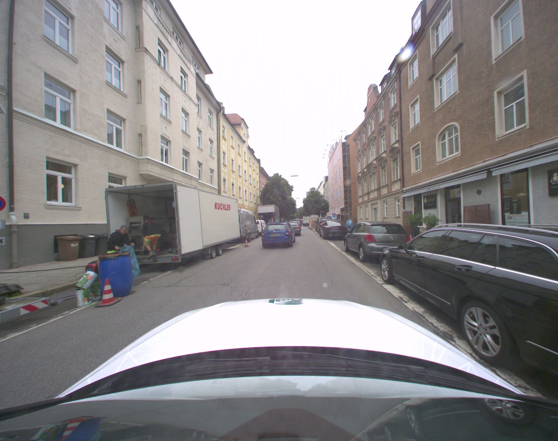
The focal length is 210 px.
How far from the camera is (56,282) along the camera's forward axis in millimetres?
5852

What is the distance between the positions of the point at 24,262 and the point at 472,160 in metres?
20.1

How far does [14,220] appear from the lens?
7.75 meters

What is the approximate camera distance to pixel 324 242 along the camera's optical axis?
548 inches

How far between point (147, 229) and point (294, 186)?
7346 centimetres

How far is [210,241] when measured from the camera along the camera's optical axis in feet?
28.7

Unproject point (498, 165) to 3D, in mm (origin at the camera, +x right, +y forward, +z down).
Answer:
(9505, 9220, -2350)

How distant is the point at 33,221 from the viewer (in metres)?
8.33

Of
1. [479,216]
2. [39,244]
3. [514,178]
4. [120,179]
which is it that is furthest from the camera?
[120,179]

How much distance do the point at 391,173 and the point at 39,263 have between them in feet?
79.7

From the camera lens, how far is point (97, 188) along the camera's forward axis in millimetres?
11076

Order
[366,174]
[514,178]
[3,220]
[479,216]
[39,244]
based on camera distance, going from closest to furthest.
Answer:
[3,220]
[39,244]
[514,178]
[479,216]
[366,174]

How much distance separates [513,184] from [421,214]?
225 inches

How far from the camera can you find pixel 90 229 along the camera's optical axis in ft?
34.5

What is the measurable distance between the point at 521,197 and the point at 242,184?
34.4 metres

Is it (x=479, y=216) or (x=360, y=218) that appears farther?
(x=360, y=218)

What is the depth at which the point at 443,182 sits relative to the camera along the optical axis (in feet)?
40.5

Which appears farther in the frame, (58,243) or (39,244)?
(58,243)

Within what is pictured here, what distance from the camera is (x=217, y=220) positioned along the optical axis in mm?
9600

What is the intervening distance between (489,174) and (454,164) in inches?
93.6

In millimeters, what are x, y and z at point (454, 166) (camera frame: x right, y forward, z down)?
(9780, 11918, -2969)

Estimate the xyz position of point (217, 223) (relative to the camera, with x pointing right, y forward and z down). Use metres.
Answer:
(-3.01, 9.60, 0.19)
